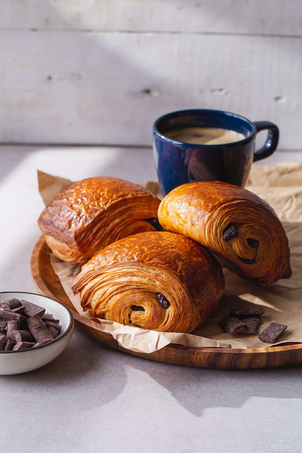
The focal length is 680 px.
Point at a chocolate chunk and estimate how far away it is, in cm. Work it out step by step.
Pixel: (246, 312)
Edge pixels: (229, 313), (264, 311)
Span in the image = sqrt((264 - 229)^2 + (313 - 311)^2) = 35 px
Actual span: about 2.6 cm
Distance = focal length * actual span / span in the image = 680 * 2.6 / 35 = 50.5 cm
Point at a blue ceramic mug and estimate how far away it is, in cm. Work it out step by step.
Pixel: (208, 155)
Edge pixels: (154, 154), (277, 141)
Span in the image = sqrt((277 - 154)^2 + (154 - 141)^2) = 124 px
Actual span: about 10.9 cm
Distance = focal length * actual span / span in the image = 680 * 10.9 / 124 = 59.8 cm
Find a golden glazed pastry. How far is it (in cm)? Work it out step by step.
Pixel: (152, 283)
Edge pixels: (73, 281), (224, 284)
Span in the image = sqrt((224 - 73)^2 + (284 - 281)^2) = 151 px
Actual span: about 10.8 cm
Distance = focal length * actual span / span in the image = 680 * 10.8 / 151 = 48.6 cm
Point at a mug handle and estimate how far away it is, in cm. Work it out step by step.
Pixel: (269, 139)
Edge pixels: (263, 158), (269, 122)
Span in the image = sqrt((269 - 263)^2 + (158 - 122)^2) = 36 px
Actual span: about 3.5 cm
Distance = focal length * actual span / span in the image = 680 * 3.5 / 36 = 66.1 cm
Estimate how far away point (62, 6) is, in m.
0.811
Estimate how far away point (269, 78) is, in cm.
84.9
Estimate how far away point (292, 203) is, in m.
0.672
